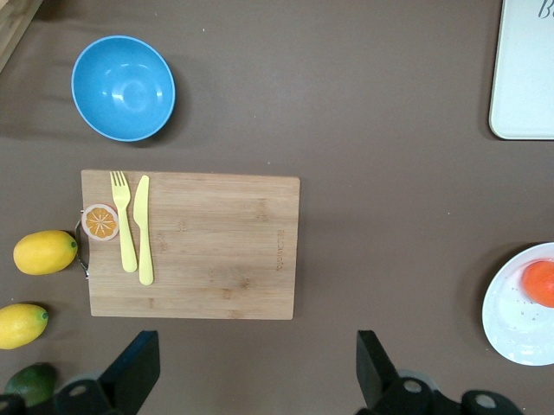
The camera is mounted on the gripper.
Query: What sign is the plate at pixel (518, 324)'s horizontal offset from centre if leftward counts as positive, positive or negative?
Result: Negative
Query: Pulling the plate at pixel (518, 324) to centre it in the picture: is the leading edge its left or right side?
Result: Left
